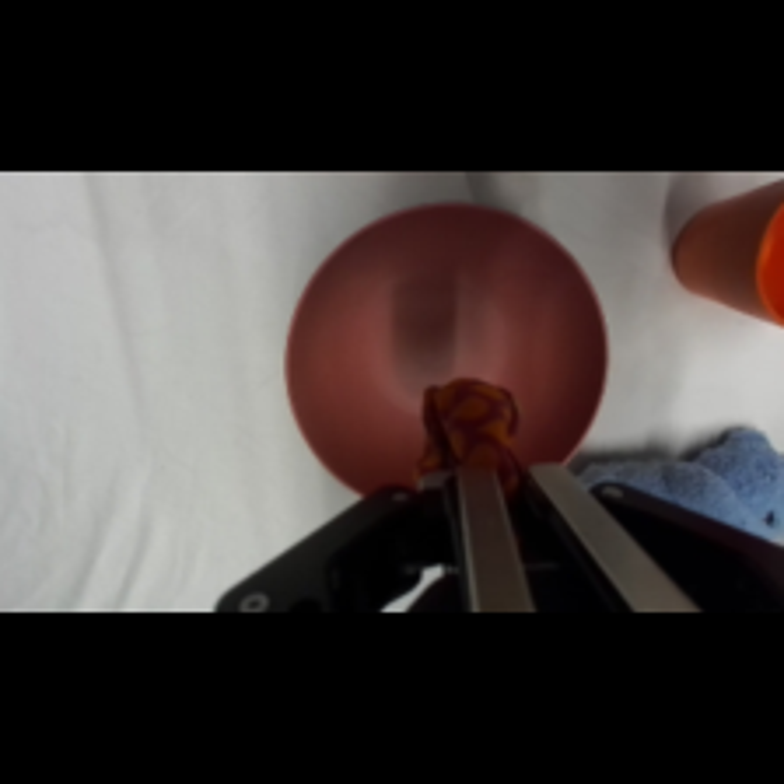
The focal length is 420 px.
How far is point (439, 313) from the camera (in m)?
0.272
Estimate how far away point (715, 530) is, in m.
0.090
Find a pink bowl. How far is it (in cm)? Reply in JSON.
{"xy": [376, 316], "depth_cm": 27.0}
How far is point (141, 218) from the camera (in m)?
0.261
